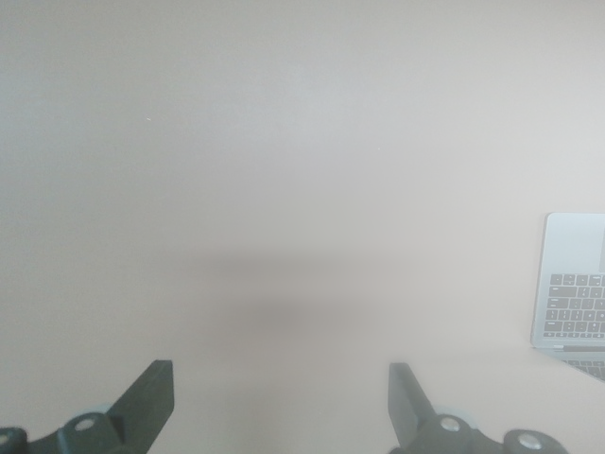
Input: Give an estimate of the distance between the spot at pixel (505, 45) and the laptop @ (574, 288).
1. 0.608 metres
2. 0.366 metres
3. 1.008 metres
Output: 2.
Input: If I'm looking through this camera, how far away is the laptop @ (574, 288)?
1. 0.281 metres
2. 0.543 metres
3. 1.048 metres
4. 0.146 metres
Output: 2.
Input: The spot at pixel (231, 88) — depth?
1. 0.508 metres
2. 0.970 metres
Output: 1.
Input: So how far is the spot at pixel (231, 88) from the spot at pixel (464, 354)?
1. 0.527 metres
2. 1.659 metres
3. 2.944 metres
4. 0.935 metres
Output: 1.
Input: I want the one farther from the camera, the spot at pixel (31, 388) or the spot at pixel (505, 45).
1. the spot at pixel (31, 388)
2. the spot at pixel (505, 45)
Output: 1.
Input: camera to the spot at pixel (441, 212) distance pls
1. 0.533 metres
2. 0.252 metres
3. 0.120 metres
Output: 1.
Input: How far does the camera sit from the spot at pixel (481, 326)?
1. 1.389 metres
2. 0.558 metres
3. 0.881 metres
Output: 2.
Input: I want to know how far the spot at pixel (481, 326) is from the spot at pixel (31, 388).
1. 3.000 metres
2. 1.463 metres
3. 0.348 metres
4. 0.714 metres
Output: 4.
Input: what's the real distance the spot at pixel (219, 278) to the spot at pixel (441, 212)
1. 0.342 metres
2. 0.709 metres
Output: 1.
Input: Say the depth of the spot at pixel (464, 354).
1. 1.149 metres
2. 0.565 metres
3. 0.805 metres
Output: 2.
